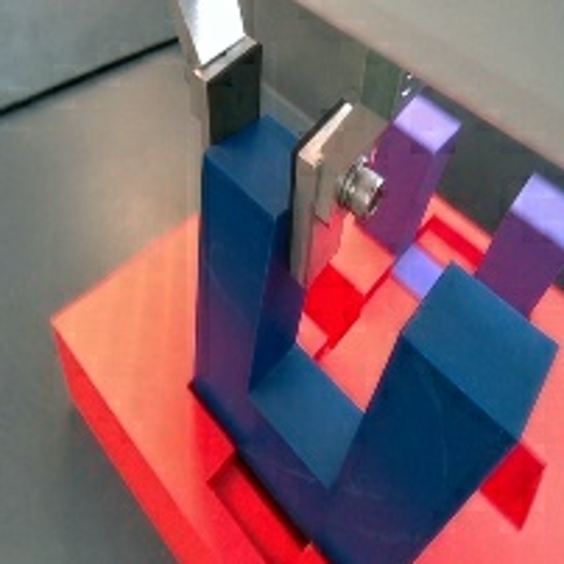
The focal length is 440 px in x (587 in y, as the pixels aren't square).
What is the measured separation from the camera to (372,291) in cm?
25.4

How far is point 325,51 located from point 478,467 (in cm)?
35.9

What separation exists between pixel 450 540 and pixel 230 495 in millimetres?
91

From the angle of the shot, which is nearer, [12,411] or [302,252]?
[302,252]

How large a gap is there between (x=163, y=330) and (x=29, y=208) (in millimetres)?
171

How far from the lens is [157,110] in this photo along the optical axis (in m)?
0.396

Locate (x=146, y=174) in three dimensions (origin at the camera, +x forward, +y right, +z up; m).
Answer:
(0.346, -0.109, 0.065)

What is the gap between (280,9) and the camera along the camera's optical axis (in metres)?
0.426

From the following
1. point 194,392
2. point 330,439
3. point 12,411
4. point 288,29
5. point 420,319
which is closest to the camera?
point 420,319

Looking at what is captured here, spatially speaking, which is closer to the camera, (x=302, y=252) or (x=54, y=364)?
(x=302, y=252)

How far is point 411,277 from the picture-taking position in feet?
0.890

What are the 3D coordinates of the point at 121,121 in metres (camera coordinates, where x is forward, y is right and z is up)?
(0.376, -0.141, 0.106)

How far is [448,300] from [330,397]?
66 mm

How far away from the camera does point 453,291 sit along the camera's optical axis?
119 mm

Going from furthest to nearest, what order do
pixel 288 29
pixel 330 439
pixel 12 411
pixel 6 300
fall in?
pixel 288 29 > pixel 6 300 > pixel 12 411 > pixel 330 439

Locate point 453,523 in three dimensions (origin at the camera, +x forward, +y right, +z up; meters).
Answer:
(0.182, 0.071, -0.075)

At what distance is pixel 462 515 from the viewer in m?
0.185

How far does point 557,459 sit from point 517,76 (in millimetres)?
190

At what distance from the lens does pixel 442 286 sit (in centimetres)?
11.9

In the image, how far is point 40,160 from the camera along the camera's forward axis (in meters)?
0.331

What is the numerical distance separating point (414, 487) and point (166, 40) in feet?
1.433

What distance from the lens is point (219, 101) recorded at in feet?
0.428

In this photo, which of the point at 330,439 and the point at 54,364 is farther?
the point at 54,364
